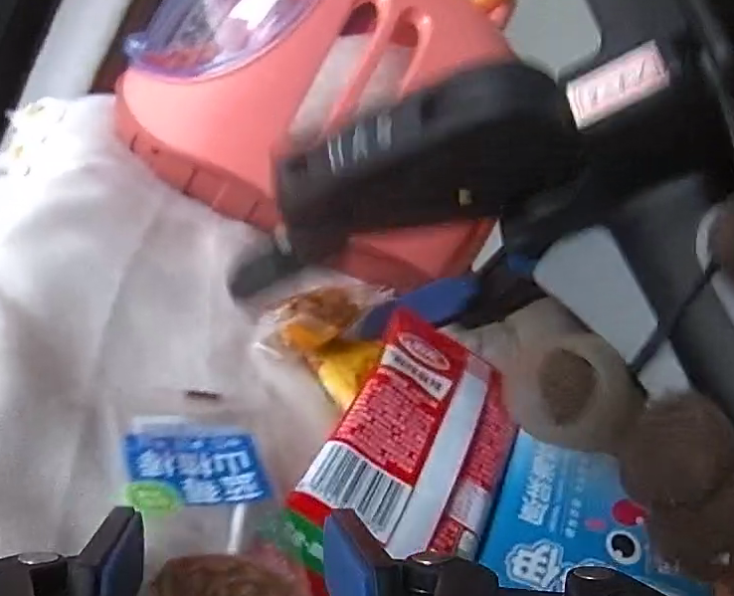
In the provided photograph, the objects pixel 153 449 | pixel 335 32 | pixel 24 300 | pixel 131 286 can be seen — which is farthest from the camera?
pixel 335 32

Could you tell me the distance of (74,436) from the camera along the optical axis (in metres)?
0.185

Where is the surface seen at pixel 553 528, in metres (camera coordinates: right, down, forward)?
(0.063, 0.074, 0.233)

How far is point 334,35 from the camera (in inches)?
12.97

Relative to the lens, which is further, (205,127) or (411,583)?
(205,127)

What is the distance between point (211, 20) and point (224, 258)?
0.383ft

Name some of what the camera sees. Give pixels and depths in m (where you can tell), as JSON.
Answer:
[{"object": "red sausage pack", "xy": [413, 454], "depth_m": 0.236}, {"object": "clear-wrapped hawthorn lollipop", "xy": [213, 570]}, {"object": "pink carrier", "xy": [307, 58], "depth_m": 0.330}, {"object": "blue snack bag", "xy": [566, 524], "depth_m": 0.235}, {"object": "cloth-covered desk", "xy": [68, 286], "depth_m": 0.241}]

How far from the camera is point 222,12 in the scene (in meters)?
0.332

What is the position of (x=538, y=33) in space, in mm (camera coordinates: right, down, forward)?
(366, -539, 1442)

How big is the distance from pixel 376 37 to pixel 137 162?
0.432 ft

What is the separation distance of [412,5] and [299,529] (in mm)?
253

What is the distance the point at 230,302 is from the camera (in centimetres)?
29.1

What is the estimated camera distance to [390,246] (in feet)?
1.225

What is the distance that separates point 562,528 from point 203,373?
131 millimetres

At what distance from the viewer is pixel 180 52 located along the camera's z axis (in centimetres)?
33.9

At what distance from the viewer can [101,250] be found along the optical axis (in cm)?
26.9

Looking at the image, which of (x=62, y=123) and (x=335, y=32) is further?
(x=62, y=123)

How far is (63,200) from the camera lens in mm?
283
